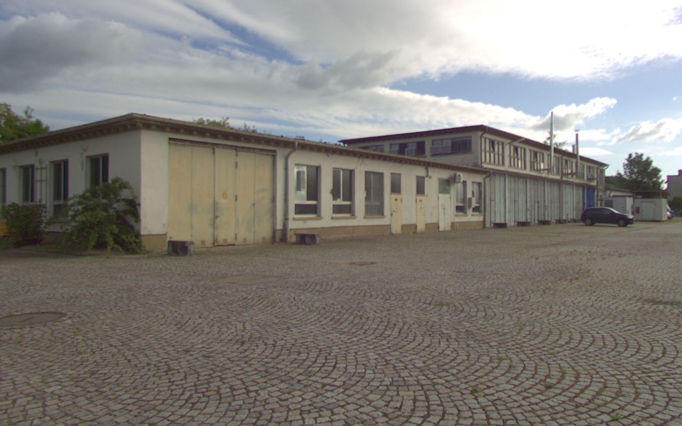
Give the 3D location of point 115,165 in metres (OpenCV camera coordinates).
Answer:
(-7.46, -1.56, 17.63)

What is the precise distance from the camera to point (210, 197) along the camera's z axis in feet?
61.8

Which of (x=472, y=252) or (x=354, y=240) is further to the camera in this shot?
(x=354, y=240)

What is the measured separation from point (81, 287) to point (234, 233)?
992 cm

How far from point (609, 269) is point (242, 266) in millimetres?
8734

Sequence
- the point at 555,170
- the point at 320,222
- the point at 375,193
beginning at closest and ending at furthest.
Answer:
the point at 320,222 < the point at 375,193 < the point at 555,170

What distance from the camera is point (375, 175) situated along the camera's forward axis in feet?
87.1

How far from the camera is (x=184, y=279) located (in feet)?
34.7

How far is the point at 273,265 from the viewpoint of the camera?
45.0 ft

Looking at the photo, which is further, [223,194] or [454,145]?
[454,145]

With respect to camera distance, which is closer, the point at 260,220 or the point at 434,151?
the point at 260,220

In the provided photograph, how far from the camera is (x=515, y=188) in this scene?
42815mm

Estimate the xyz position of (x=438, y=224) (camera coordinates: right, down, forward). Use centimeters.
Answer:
(602, 70, 3150)

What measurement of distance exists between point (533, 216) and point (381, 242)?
29000mm

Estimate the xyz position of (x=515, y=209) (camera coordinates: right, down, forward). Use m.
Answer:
(14.72, -0.32, 42.76)

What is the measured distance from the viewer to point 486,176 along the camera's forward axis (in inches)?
1505

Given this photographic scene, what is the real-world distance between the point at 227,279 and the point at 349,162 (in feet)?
48.6

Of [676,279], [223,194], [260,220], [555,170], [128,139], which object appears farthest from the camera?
[555,170]

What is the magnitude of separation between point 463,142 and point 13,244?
28.5m

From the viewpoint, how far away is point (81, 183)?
753 inches

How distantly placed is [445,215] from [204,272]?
22571 mm

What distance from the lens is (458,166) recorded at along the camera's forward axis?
3230 centimetres

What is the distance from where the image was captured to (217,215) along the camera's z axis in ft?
62.7
